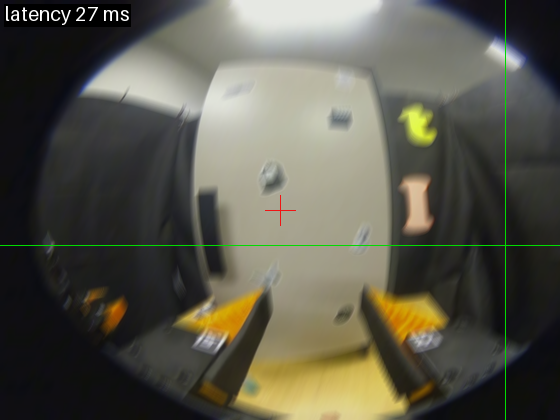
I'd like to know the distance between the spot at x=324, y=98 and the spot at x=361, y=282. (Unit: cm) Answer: 41.6
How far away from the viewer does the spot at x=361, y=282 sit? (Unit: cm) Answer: 30.2
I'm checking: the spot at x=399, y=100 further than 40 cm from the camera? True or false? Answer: True
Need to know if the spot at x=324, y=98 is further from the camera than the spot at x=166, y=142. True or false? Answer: False
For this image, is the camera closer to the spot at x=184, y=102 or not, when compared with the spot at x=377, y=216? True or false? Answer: False
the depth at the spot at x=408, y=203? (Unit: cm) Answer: 76.0
